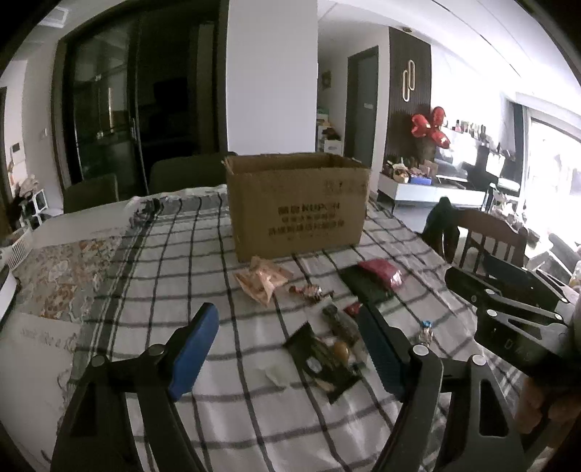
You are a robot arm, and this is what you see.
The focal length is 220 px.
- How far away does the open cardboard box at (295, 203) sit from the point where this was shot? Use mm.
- Roughly 326 mm
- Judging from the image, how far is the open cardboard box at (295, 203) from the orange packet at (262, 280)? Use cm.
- Roughly 12 cm
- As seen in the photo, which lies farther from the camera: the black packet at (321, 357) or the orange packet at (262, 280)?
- The orange packet
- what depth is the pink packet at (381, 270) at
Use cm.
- Roughly 31 cm
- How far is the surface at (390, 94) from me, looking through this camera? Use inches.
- Roughly 74 in
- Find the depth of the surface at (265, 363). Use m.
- Roughly 0.22 m
